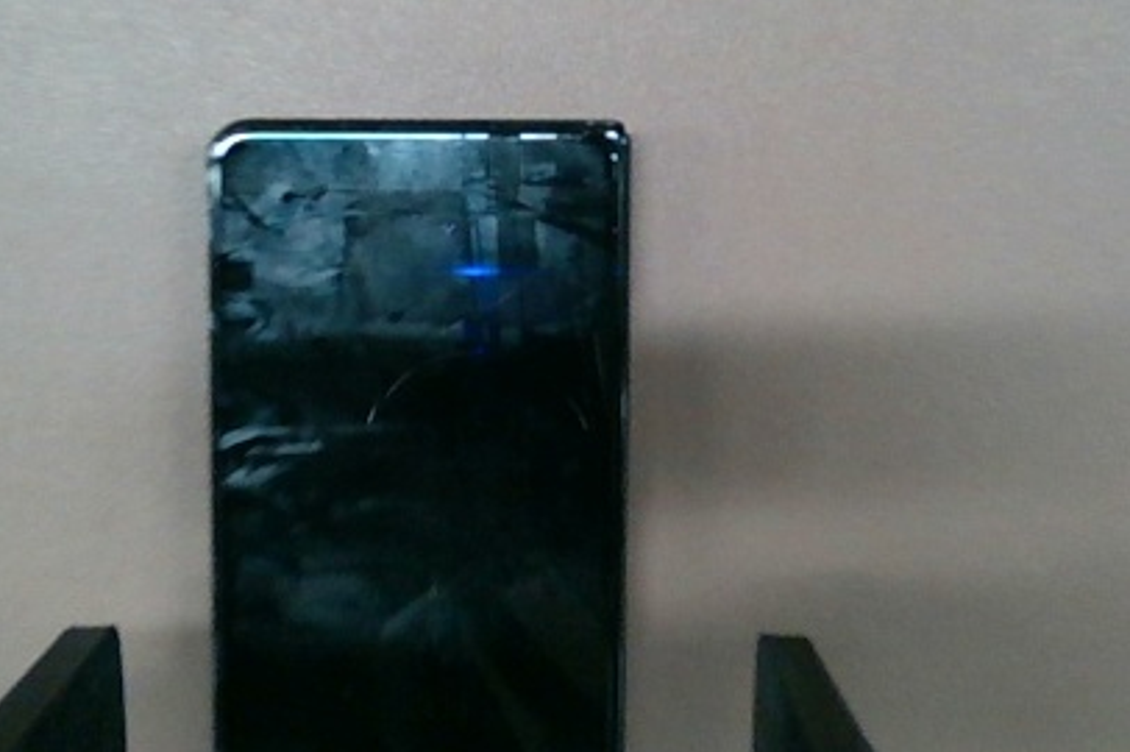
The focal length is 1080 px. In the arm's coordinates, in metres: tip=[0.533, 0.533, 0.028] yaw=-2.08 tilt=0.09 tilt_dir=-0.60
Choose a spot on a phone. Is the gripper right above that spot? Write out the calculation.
Phone: at (418, 516)
Where the gripper would land: (454, 616)
Gap right in the image ≈ -0.006 m
Gap up in the image ≈ 0.017 m
Image right, in the arm's axes = (cos(yaw), sin(yaw)) = (cos(-2.08), sin(-2.08)) = (-0.487, -0.873)
Image up, in the arm's axes = (-sin(yaw), cos(yaw)) = (0.873, -0.487)
Move = gap right * image right + gap up * image up = -0.006 * (-0.487, -0.873) + 0.017 * (0.873, -0.487) = (0.018, -0.003) m
New position = tip + move = (0.533, 0.533) + (0.018, -0.003) = (0.551, 0.530) m
Distance to move = sqrt(0.018^2 + (-0.003)^2) = 0.018 m
Lined up (within 0.02 m)? 0.018 < 0.02, so yes
